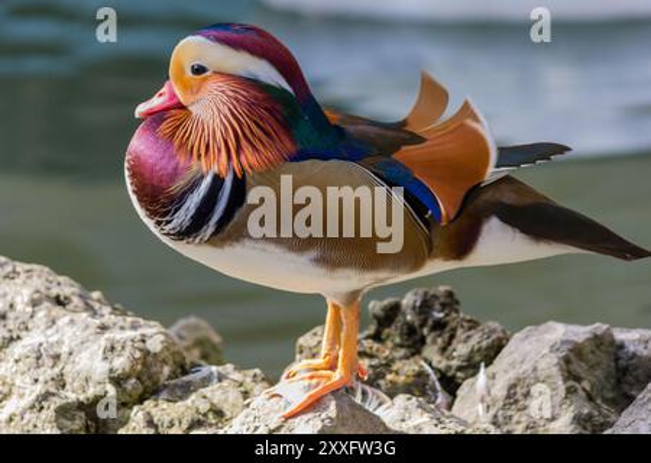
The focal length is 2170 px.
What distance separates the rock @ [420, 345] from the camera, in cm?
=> Around 172.5 cm.
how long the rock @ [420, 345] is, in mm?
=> About 165 mm, I think.
